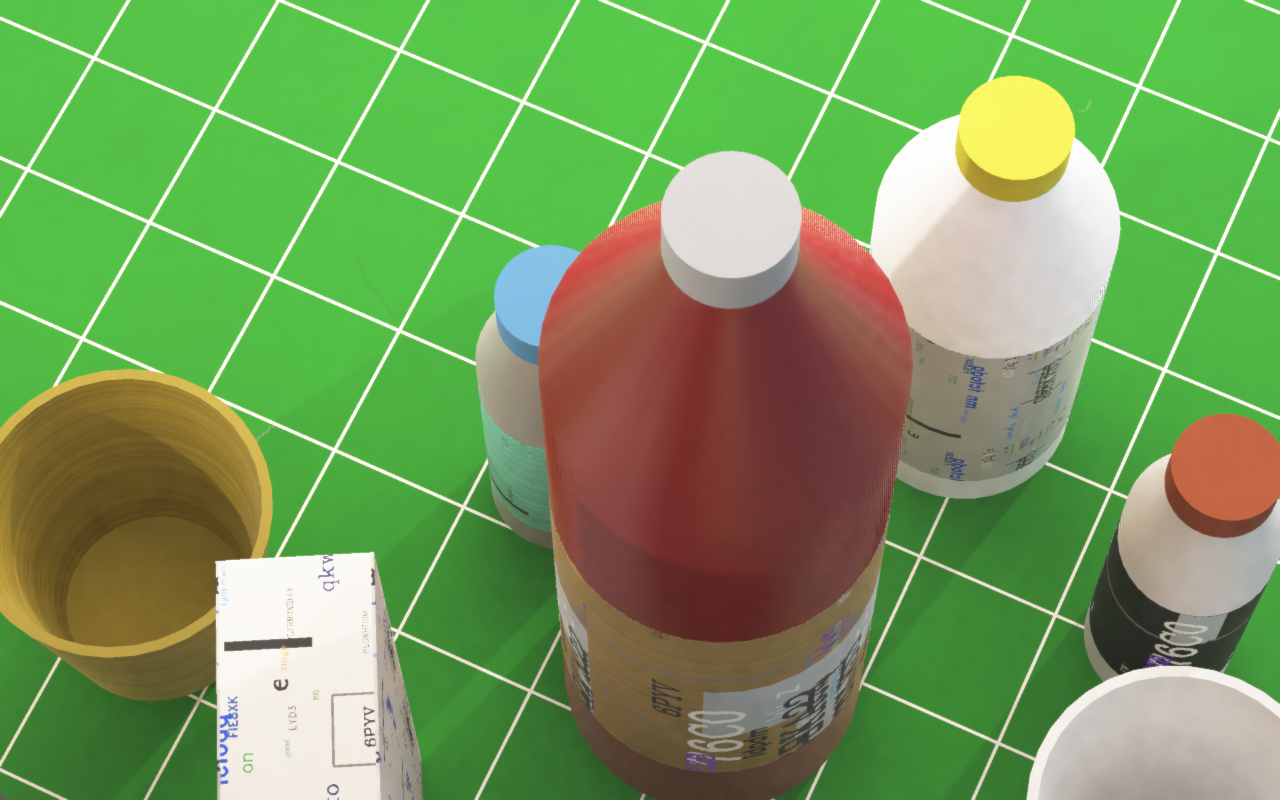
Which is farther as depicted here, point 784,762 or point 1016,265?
point 784,762

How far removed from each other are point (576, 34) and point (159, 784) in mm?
277

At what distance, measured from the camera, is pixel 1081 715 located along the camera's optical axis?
0.922m

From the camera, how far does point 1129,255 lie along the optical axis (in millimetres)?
1065

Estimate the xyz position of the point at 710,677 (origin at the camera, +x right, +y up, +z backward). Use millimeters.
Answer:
(18, -72, -881)

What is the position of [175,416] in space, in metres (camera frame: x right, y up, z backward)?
(-0.133, -0.005, -0.977)

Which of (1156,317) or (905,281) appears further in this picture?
(1156,317)

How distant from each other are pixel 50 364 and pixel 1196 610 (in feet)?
1.190

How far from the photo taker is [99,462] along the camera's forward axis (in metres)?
0.997

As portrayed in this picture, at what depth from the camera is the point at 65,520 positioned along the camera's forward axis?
3.302ft

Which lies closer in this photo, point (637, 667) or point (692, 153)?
point (637, 667)

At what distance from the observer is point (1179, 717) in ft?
3.095

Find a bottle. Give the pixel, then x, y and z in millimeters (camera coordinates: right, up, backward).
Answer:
(720, 480), at (18, -18, -772)

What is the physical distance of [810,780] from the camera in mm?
1001

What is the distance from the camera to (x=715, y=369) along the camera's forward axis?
752mm

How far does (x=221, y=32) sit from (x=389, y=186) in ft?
0.257

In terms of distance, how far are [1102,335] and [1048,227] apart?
16.0 cm

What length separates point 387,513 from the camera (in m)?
1.034
